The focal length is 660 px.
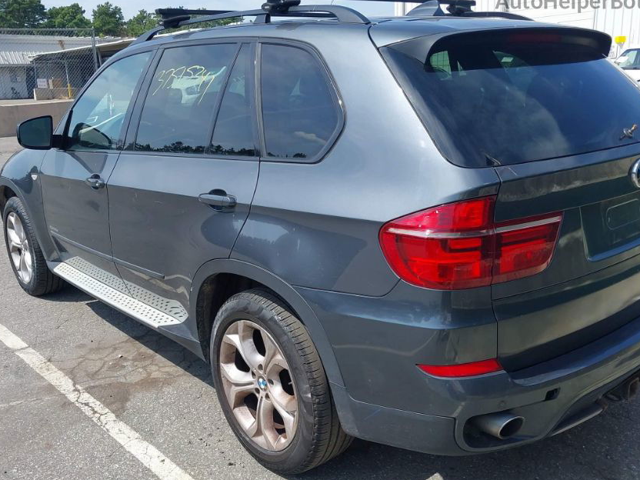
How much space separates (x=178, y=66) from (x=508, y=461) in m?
2.57

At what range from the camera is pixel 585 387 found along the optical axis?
7.86ft

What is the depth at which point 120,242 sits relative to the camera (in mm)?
3763

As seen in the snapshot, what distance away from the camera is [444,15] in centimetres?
323

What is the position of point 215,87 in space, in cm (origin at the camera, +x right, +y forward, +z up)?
(-51, 324, 74)

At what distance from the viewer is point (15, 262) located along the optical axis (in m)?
5.61

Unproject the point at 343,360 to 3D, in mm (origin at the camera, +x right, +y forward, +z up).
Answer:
(87, 2432, -443)

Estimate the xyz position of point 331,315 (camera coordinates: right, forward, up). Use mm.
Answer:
(44, 2410, -273)

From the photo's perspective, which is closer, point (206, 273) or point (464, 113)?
point (464, 113)

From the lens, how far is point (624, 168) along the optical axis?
98.4 inches

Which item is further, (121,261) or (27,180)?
(27,180)

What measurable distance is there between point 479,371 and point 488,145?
77 cm

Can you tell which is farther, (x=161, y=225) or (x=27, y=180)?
(x=27, y=180)

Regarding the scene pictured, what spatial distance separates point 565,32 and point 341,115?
1.07m

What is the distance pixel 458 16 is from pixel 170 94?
5.03 feet

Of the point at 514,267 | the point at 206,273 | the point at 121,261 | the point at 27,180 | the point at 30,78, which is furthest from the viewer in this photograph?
the point at 30,78

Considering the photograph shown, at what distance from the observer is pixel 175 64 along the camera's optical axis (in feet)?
11.8

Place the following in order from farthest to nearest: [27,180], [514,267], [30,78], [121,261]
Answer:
[30,78], [27,180], [121,261], [514,267]

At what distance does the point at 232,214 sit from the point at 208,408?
1247mm

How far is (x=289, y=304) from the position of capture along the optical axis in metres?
2.62

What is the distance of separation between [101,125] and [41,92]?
35.7 metres

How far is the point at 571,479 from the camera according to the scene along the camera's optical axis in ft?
9.11

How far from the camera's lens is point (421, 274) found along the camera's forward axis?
2.20 metres
